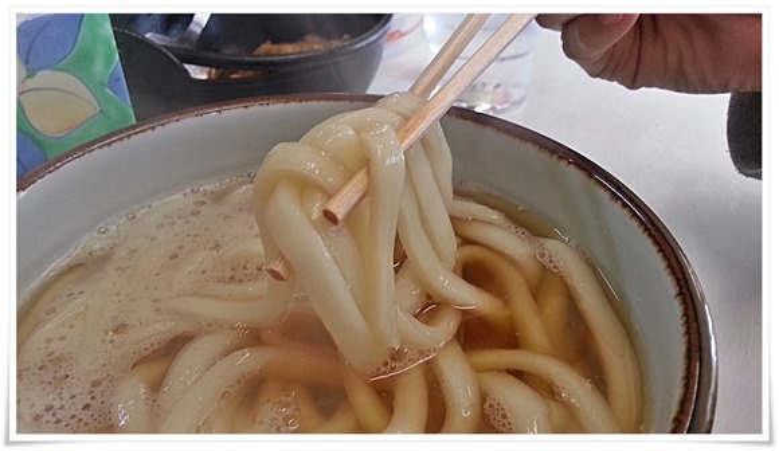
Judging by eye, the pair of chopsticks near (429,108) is 327 millimeters from the camera.
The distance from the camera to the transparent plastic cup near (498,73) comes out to 488 millimeters.
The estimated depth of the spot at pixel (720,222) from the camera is 414 millimeters.
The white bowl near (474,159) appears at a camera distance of 381 millimeters.
